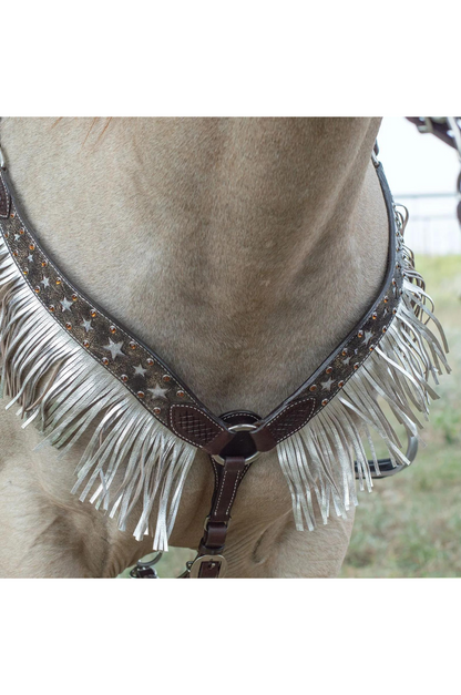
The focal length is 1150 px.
**Please tell me the depth of the tooled leather panel near (x=348, y=347) as seen from the camera.**
Maybe 1.26 m.

**I want to know how far the dark brown leather strap near (x=218, y=518) is from the camera.**
Estimated at 1.32 m.

